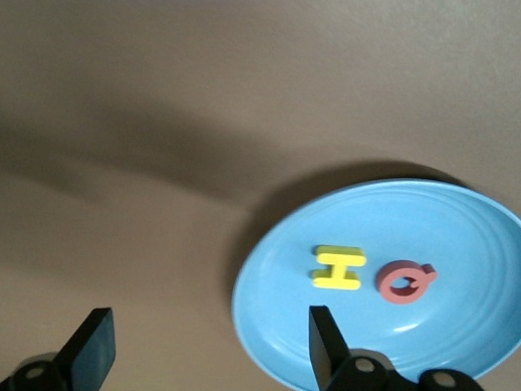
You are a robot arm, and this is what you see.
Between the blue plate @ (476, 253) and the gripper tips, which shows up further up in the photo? the blue plate @ (476, 253)
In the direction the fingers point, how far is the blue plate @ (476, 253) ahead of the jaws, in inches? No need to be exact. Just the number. 3
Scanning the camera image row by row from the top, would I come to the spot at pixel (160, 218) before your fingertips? yes
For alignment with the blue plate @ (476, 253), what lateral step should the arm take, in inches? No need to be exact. right: 7
